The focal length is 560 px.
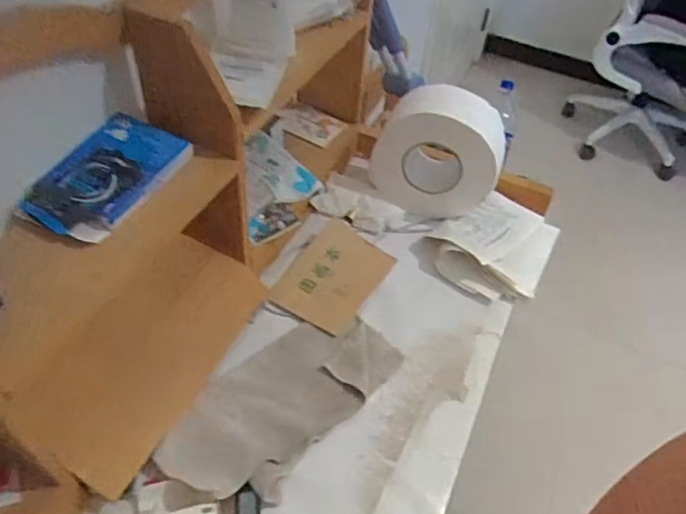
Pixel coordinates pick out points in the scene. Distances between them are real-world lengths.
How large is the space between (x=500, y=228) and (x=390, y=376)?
342 mm

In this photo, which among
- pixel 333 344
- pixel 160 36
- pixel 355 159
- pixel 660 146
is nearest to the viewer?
pixel 160 36

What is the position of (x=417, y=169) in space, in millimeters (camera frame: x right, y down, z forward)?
(125, -147, 928)

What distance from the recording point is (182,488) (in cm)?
61.7

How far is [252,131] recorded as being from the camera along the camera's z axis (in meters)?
0.819

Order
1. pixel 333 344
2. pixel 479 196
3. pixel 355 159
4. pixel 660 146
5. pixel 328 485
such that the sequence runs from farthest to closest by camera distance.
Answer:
pixel 660 146, pixel 355 159, pixel 479 196, pixel 333 344, pixel 328 485

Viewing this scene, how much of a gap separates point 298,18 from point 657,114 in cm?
192.9

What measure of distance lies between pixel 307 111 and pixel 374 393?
52.6cm

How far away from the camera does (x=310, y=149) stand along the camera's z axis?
1010 mm

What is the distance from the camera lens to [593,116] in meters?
2.276

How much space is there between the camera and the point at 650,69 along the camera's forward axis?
6.500ft

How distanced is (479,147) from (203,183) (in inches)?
17.61

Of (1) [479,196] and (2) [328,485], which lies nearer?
(2) [328,485]

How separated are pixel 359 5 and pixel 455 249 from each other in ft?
1.337

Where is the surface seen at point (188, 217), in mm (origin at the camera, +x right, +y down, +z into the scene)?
(-201, -51, 725)

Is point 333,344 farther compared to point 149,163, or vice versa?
point 333,344

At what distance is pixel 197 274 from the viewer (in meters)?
0.777

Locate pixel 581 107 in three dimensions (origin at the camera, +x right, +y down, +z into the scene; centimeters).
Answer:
(101.7, -63.6, 235.9)

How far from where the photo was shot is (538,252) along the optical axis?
2.936ft

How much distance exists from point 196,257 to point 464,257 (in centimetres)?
40.7

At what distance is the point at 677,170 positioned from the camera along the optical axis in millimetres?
2208

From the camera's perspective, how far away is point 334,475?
26.26 inches

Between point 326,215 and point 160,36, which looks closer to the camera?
point 160,36
